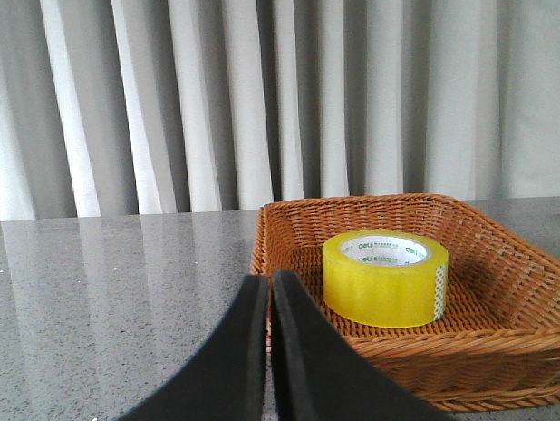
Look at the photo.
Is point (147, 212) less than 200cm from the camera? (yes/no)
yes
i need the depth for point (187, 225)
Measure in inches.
28.3in
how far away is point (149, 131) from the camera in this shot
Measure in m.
0.758m
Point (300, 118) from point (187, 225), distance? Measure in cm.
26.6cm
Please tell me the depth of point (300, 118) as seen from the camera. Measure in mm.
768mm
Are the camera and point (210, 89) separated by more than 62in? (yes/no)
no
